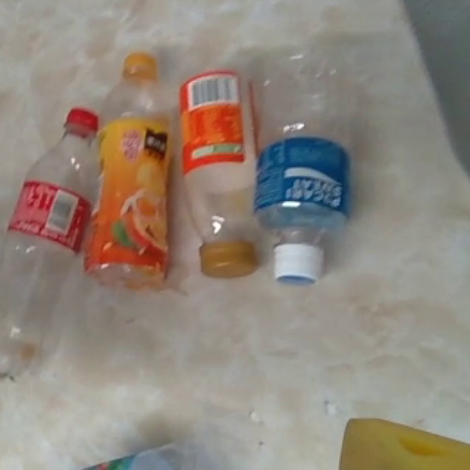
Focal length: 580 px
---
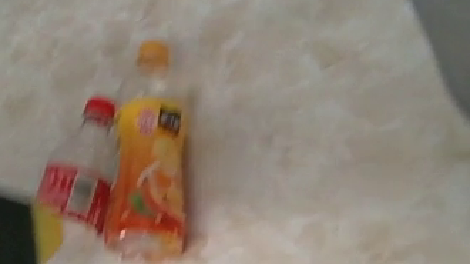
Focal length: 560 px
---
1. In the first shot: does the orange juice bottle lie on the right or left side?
left
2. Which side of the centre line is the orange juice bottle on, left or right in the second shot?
left
